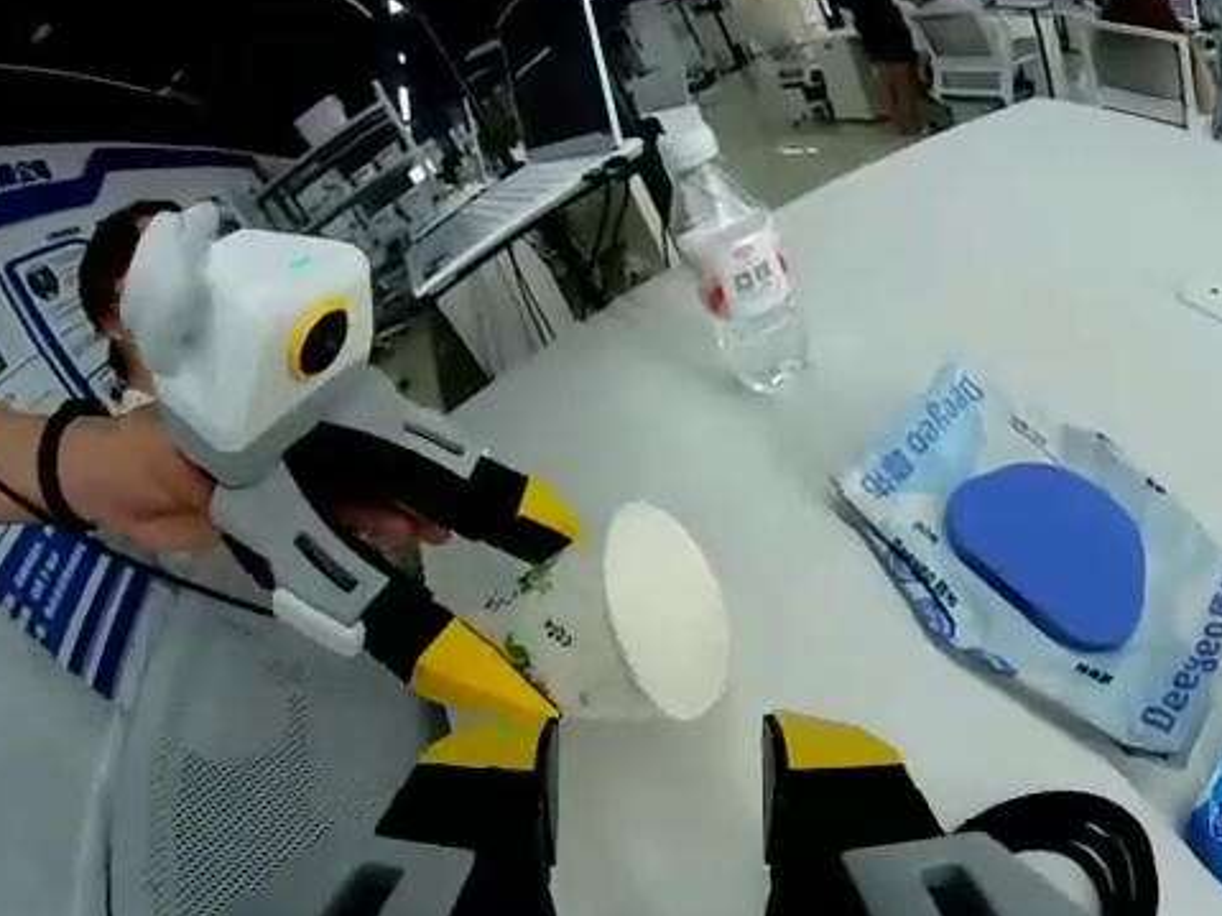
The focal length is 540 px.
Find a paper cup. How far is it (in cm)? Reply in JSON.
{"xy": [611, 626], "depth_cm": 14.7}
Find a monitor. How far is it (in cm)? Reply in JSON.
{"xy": [549, 31], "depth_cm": 44.0}
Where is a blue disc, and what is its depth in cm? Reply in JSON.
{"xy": [1042, 531], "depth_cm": 18.9}
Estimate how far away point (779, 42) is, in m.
3.38
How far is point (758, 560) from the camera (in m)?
0.27
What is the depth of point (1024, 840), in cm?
12.1
